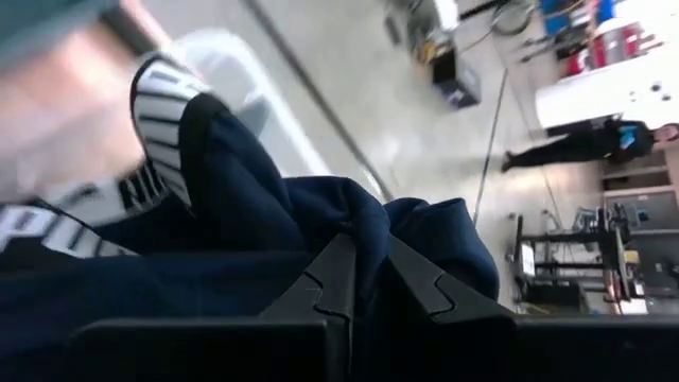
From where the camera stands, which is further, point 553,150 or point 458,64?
point 553,150

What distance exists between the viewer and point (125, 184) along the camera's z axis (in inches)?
7.29

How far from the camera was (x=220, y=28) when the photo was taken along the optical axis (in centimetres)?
144.1

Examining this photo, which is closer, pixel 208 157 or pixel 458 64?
pixel 208 157

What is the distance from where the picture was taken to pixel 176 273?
133 millimetres

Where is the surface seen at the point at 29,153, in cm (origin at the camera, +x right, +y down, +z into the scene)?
(-24.0, -3.0, 26.6)

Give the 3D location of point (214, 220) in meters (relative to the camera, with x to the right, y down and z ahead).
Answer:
(-0.049, 0.011, 0.138)

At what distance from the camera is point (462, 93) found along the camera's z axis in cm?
284.5

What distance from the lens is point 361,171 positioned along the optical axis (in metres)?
2.035

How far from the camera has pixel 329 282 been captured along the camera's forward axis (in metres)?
0.071

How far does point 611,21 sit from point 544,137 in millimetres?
1598

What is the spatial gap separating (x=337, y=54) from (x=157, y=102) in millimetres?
2034

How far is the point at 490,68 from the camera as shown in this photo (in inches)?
153.44

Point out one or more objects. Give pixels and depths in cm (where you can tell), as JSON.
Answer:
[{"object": "white lettered waistband", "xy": [159, 106], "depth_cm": 12.9}, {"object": "navy cloth", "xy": [355, 222]}]

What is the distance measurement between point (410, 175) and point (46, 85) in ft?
7.399

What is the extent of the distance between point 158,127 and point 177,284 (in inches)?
2.37

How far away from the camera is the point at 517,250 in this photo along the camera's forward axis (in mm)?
3423

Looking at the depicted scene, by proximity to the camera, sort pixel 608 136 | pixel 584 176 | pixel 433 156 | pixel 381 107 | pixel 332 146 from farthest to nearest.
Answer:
pixel 584 176, pixel 608 136, pixel 433 156, pixel 381 107, pixel 332 146
